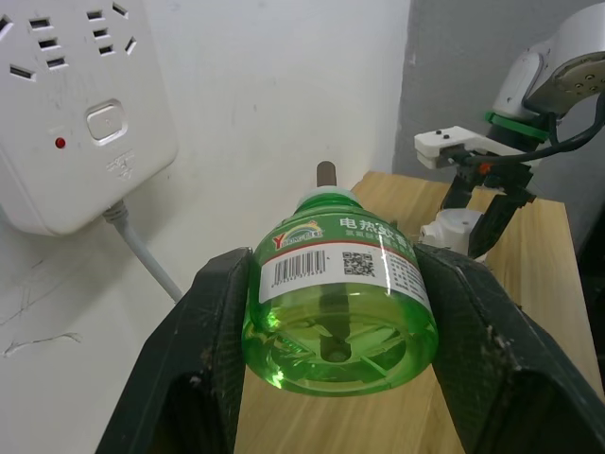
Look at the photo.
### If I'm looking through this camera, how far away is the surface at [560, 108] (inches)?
11.7in

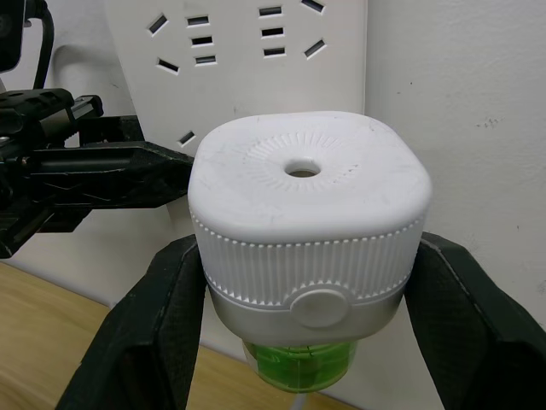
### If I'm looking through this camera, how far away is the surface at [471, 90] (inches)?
5.4in

